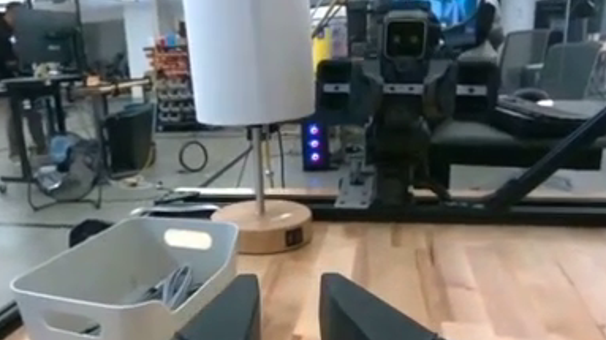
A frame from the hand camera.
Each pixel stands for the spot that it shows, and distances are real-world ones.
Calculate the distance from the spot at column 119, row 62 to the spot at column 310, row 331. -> about 4.30 meters
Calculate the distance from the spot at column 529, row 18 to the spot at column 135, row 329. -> about 4.36 meters
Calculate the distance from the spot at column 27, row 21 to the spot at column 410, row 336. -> about 4.20 meters
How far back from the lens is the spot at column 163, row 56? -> about 3.94 meters
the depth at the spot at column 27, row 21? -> about 3.59 meters
